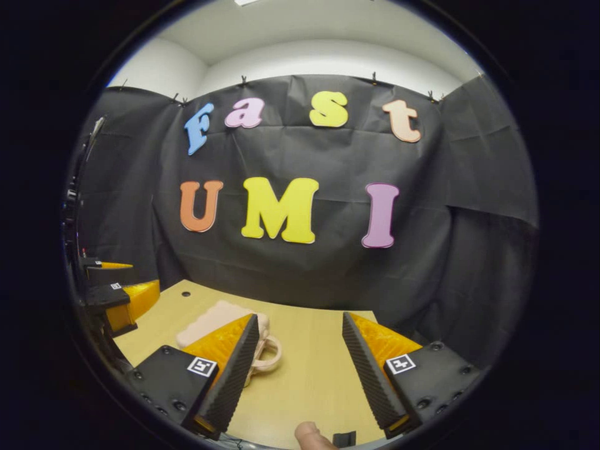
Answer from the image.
Please verify whether the lens is less than 2000 millimeters from the spot at x=176, y=277. Format: JSON

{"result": true}

Please verify whether the lens is less than 1800 millimeters from the spot at x=412, y=246. Format: JSON

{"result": true}

Please verify whether the lens is less than 500 millimeters from the spot at x=316, y=342. Format: JSON

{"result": false}

Please verify whether the lens is less than 360 millimeters from the spot at x=305, y=285. Format: JSON

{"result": false}

Please verify whether the lens is less than 630 millimeters from the spot at x=250, y=188. Format: JSON

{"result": false}

Please verify whether the lens is less than 2300 millimeters from the spot at x=235, y=156. Format: JSON

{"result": true}

What's the depth of the spot at x=144, y=247 in this frame? [millimeters] Format: JSON

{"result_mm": 1128}

